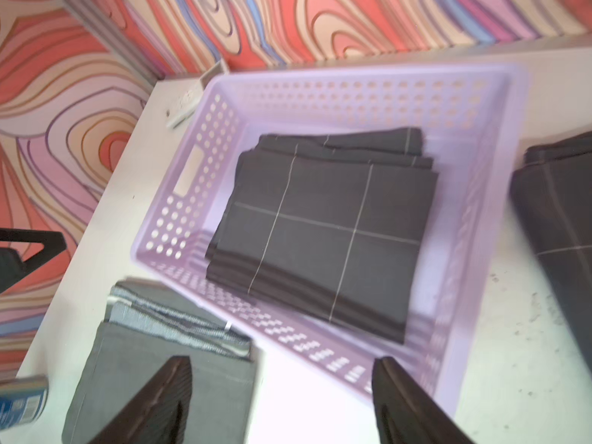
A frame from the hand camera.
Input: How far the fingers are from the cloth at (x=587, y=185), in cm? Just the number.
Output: 27
